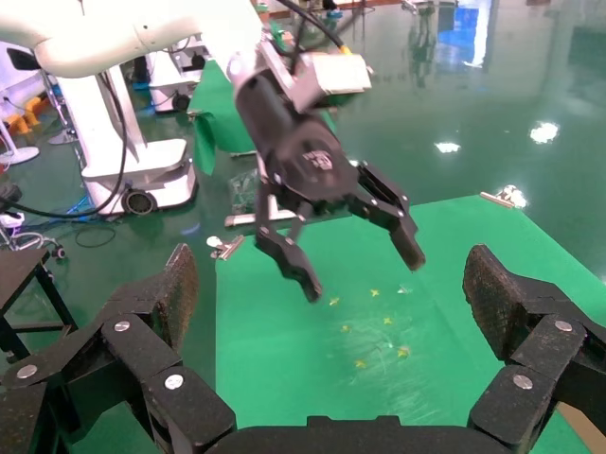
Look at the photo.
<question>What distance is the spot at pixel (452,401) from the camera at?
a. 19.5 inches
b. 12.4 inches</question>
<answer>a.</answer>
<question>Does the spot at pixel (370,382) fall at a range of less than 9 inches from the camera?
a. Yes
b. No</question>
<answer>b.</answer>
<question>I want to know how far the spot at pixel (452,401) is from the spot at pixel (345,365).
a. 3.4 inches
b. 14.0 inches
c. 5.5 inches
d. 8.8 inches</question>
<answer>c.</answer>
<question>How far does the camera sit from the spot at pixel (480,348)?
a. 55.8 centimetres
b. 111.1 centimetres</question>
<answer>a.</answer>
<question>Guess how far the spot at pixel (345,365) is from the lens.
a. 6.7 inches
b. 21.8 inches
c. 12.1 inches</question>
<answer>b.</answer>
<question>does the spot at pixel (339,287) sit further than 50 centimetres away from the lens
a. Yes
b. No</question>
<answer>a.</answer>
